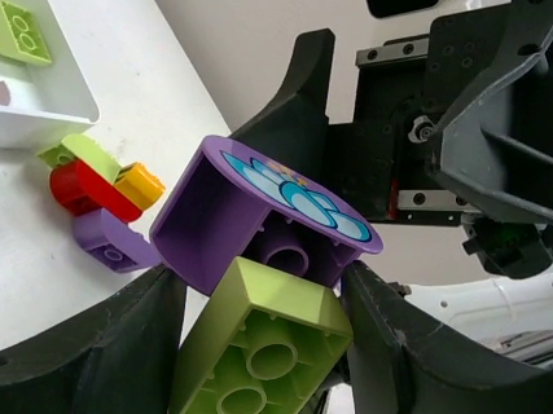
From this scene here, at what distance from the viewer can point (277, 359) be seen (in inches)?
4.97

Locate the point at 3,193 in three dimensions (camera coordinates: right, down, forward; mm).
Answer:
(-177, -9, 330)

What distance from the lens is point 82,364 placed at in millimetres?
79

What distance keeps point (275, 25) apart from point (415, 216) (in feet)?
1.876

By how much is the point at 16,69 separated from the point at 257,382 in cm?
36.0

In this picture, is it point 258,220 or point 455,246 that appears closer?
point 258,220

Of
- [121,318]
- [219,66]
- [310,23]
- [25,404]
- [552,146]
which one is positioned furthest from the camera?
[219,66]

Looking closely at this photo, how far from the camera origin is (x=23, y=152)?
1.190ft

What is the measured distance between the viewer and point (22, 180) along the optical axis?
35.0 cm

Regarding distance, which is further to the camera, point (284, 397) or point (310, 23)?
point (310, 23)

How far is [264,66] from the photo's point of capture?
0.762 meters

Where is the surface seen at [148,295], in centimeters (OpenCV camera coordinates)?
(-2.9, 2.0, 11.5)

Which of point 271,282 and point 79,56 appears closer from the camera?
point 271,282

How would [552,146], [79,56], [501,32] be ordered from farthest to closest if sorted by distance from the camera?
1. [79,56]
2. [501,32]
3. [552,146]

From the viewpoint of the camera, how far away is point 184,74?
2.302ft

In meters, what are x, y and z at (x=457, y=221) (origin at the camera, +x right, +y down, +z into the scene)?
(0.086, 0.007, 0.239)

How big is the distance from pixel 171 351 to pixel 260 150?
108 mm

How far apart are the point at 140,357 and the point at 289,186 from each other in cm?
6.4

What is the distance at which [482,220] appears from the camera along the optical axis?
325 millimetres

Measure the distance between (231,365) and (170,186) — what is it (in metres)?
0.417

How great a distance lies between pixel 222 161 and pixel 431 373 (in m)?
0.082

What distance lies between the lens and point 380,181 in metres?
0.246

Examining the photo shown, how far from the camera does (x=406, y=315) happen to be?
0.322 ft
